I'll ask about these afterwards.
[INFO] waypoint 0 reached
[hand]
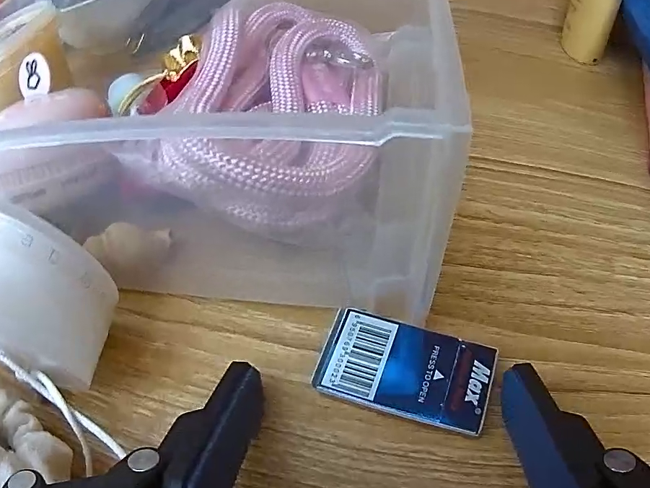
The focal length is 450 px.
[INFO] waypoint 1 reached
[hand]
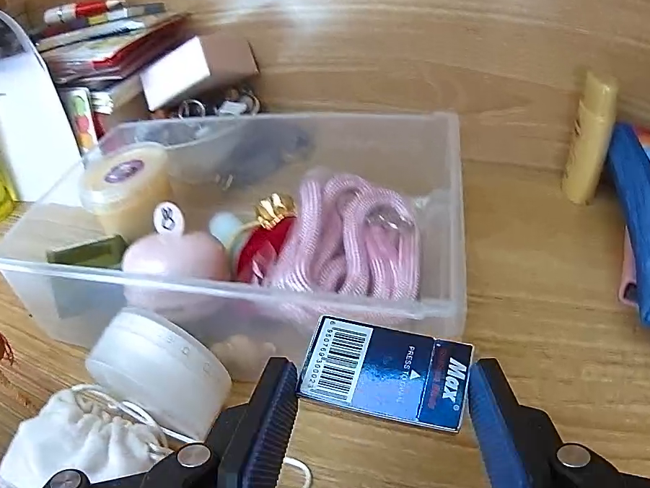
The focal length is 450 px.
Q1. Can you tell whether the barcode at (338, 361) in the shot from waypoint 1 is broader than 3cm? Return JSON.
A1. {"answer": false}

